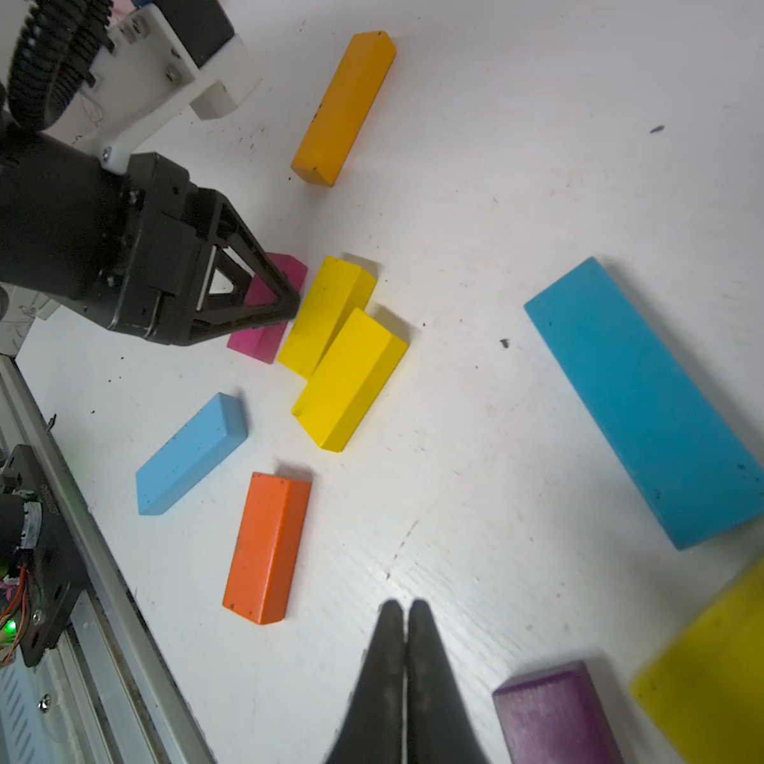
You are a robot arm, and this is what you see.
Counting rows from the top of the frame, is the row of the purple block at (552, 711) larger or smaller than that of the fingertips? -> larger
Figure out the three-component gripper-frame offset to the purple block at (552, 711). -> right by 4.6 cm, then down by 5.0 cm, then forward by 1.0 cm
